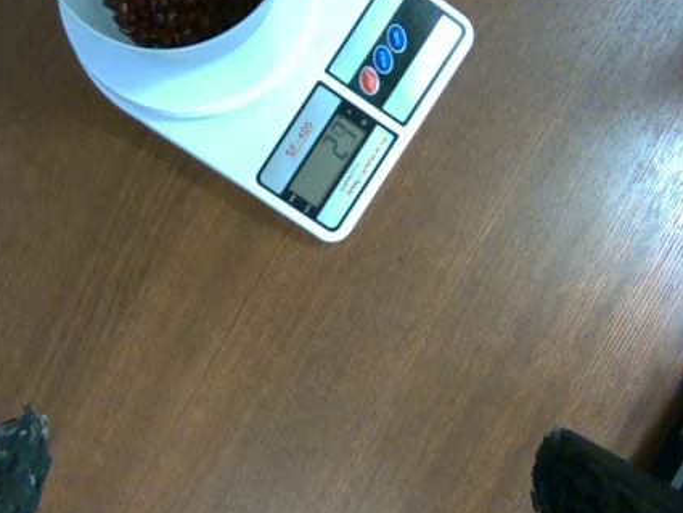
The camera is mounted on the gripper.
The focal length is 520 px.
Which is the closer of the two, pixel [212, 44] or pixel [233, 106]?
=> Pixel [212, 44].
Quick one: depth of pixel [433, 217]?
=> 12.6 inches.
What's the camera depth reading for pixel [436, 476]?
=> 12.5 inches.
